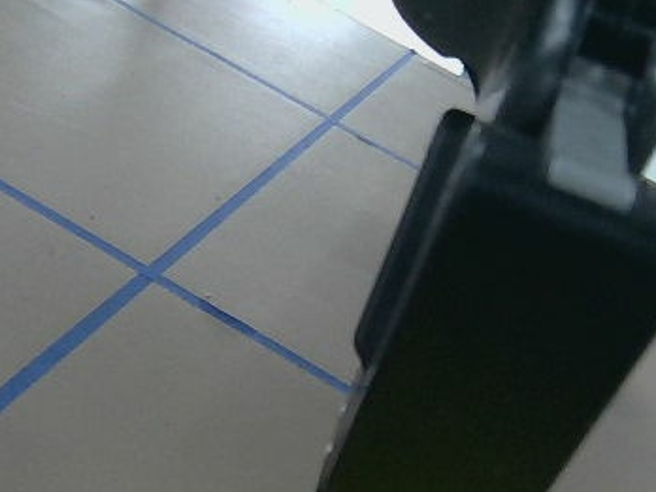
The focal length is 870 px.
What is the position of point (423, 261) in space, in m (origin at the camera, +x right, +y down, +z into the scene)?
(0.010, 0.002, 0.094)

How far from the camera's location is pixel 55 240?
534mm

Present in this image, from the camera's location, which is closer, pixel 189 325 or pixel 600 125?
pixel 600 125

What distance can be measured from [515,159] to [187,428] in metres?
0.38

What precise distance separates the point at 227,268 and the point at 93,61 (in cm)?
28.6

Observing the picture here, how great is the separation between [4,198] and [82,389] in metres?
0.17

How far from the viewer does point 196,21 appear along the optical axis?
3.166ft

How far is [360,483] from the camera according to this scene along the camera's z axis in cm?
11.2

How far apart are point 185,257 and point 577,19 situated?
485 millimetres

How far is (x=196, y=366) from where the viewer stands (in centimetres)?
49.3

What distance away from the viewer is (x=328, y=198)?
748 millimetres

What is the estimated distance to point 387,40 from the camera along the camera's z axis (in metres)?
1.22

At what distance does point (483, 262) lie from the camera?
0.298ft

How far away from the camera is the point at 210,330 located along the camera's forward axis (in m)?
0.53

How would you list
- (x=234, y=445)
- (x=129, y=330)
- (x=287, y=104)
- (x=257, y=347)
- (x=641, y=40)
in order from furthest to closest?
(x=287, y=104), (x=257, y=347), (x=129, y=330), (x=234, y=445), (x=641, y=40)

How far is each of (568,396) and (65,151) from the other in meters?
0.58

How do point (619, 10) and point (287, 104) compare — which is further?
point (287, 104)

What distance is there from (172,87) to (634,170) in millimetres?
730

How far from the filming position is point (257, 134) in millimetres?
793

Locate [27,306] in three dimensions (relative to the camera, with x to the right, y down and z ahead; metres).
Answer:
(-0.166, 0.033, 0.473)

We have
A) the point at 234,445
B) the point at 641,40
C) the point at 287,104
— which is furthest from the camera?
the point at 287,104

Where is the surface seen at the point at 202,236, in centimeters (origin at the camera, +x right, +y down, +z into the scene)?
(-8.8, -0.7, 61.2)

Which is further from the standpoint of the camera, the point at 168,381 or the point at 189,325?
the point at 189,325
